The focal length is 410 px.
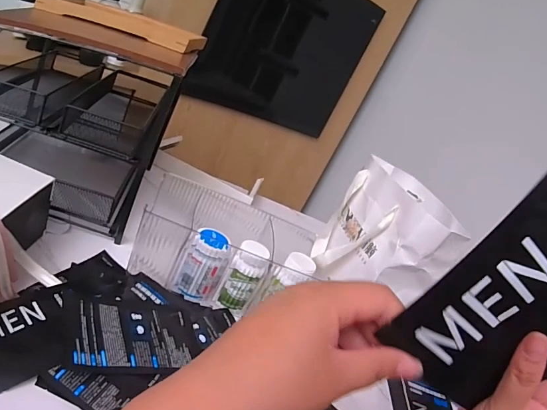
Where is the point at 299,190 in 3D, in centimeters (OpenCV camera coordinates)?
(11.2, -6.2, 178.5)

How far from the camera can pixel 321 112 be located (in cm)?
169.0

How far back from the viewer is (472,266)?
0.169 m

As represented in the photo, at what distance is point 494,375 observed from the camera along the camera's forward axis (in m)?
0.184

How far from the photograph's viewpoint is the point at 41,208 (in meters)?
0.463

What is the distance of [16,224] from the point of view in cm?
38.2

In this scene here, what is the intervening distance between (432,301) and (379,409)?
1.307 feet

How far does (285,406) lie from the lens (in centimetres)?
15.8

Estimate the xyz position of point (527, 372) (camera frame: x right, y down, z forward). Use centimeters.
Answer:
(13.2, 7.8, 16.6)

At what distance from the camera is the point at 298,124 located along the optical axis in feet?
5.839

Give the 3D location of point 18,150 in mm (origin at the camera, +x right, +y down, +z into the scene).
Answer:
(-458, -119, 640)

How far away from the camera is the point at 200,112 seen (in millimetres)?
1423

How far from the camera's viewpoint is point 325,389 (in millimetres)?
167
